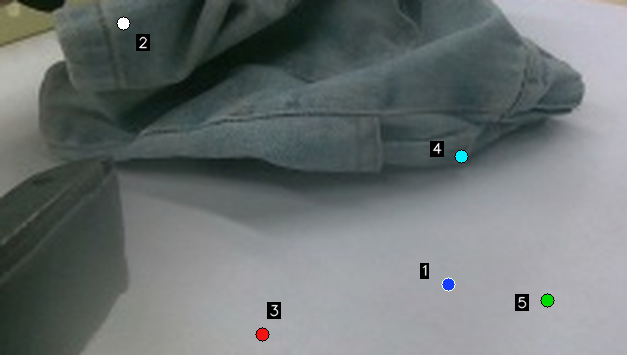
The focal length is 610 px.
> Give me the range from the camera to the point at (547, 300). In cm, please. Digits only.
19.2
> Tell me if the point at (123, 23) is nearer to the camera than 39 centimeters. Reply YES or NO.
YES
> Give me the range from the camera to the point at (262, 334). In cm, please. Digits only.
19.5
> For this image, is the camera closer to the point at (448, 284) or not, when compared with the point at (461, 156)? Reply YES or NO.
YES
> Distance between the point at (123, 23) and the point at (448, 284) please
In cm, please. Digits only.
16.5
